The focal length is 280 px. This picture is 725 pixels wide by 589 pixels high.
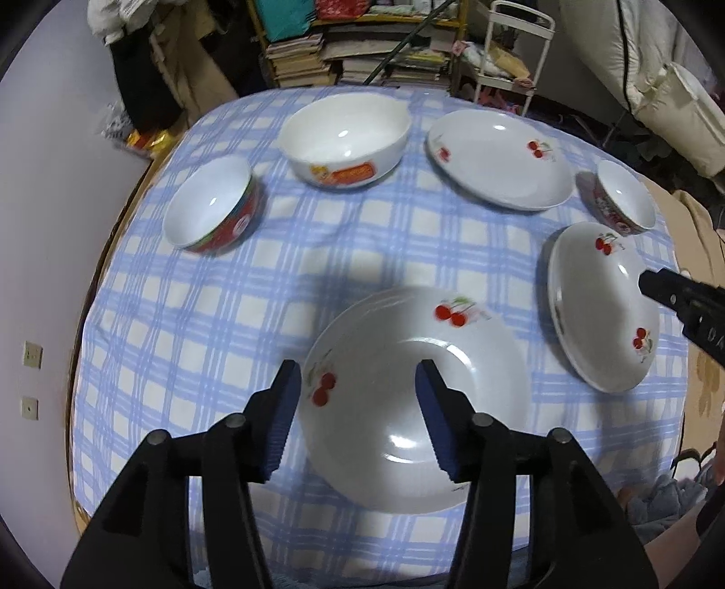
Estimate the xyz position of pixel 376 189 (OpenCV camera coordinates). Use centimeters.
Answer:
(1.9, -10.9, 27.5)

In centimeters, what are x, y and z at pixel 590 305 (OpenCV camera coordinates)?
(24.8, 1.1, 22.2)

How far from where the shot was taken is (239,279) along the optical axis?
25.4 centimetres

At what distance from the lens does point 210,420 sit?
21.3 cm

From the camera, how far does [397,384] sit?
0.713ft

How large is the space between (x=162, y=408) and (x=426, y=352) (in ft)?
0.868

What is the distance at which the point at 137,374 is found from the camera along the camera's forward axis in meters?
0.228

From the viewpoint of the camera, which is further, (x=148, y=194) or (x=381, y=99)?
(x=148, y=194)

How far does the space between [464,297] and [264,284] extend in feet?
0.580

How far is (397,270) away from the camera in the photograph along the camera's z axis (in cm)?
24.8

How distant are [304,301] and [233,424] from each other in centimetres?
17.6

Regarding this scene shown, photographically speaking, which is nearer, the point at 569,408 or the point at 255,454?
the point at 255,454

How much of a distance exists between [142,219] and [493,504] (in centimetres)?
47.4

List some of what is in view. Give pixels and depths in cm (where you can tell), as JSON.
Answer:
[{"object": "small red-patterned bowl", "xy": [623, 197]}, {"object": "red-sided bowl", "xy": [213, 204], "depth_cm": 27.3}, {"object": "big white bowl", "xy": [345, 141], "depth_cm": 29.0}, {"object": "round checked tablecloth", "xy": [218, 317], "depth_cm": 24.4}]

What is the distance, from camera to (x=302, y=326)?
0.237 m

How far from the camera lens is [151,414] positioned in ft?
0.700

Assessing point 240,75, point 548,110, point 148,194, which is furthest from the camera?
point 548,110

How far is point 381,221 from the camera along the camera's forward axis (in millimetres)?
262
